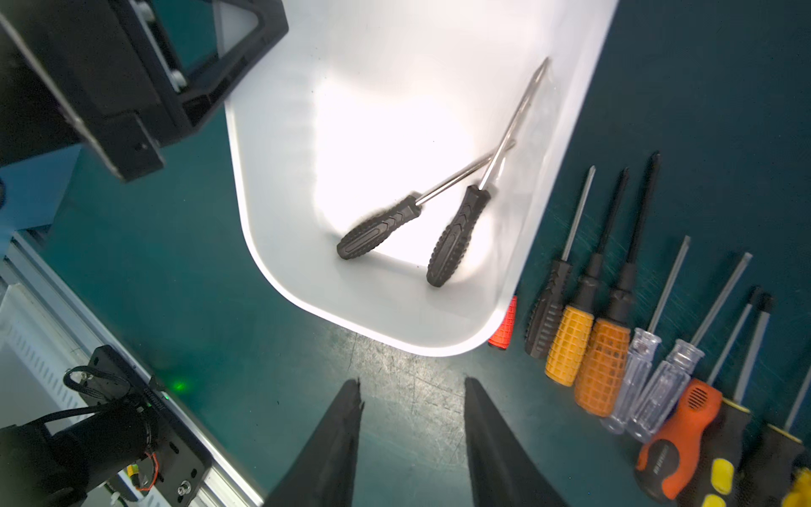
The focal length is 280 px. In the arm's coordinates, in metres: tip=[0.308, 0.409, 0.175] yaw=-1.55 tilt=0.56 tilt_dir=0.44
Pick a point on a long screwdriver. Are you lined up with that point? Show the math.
Long screwdriver: at (452, 245)
Going straight down, the gripper lands at: (441, 350)
Offset right in the image: about 0.001 m
Offset up in the image: about 0.056 m
Image right, in the arm's axes = (cos(yaw), sin(yaw)) = (cos(-1.55), sin(-1.55)) = (0.021, -1.000)
Image up, in the arm's axes = (-sin(yaw), cos(yaw)) = (1.000, 0.021)
Move = offset right * image right + offset up * image up = 0.001 * (0.021, -1.000) + 0.056 * (1.000, 0.021) = (0.056, 0.000) m
New position = tip + move = (0.308, 0.409) + (0.056, 0.000) = (0.364, 0.409) m
Distance to move = sqrt(0.056^2 + 0.000^2) = 0.056 m
Lined up (within 0.02 m)? 0.056 >= 0.02, so no
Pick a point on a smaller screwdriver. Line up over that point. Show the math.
Smaller screwdriver: at (370, 233)
Going straight down, the gripper lands at: (441, 350)
Offset right in the image: about -0.060 m
Offset up in the image: about 0.064 m
Image right, in the arm's axes = (cos(yaw), sin(yaw)) = (cos(-1.55), sin(-1.55)) = (0.021, -1.000)
Image up, in the arm's axes = (-sin(yaw), cos(yaw)) = (1.000, 0.021)
Move = offset right * image right + offset up * image up = -0.060 * (0.021, -1.000) + 0.064 * (1.000, 0.021) = (0.063, 0.061) m
New position = tip + move = (0.308, 0.409) + (0.063, 0.061) = (0.371, 0.470) m
Distance to move = sqrt(0.063^2 + 0.061^2) = 0.088 m
Already lined up (within 0.02 m)? 0.088 >= 0.02, so no
